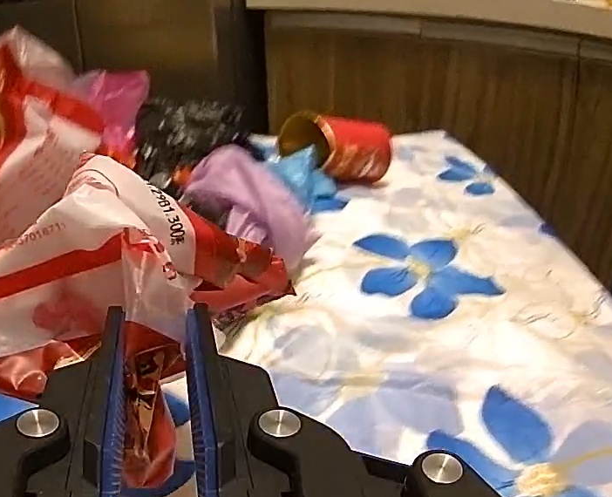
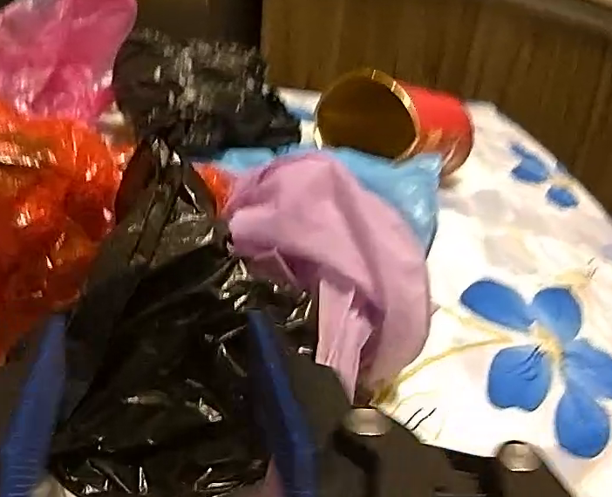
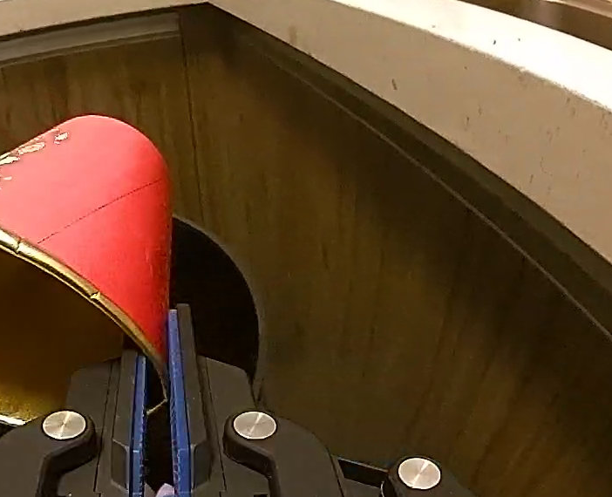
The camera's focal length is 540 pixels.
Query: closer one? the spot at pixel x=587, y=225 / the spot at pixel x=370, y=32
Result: The spot at pixel x=587, y=225
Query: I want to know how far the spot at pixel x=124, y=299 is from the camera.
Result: 9.9 cm
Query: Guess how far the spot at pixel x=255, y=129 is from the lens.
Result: 66.5 cm
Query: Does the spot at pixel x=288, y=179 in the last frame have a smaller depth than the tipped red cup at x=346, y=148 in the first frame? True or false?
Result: False
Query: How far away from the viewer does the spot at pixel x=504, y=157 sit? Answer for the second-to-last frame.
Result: 40.8 cm
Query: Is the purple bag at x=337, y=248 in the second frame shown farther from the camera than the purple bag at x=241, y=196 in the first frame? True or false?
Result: False
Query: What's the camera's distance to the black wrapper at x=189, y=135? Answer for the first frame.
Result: 40.0 cm
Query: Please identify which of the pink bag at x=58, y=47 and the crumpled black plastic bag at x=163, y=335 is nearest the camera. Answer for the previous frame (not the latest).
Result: The crumpled black plastic bag
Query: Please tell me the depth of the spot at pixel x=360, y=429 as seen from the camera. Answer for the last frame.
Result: 48.9 cm
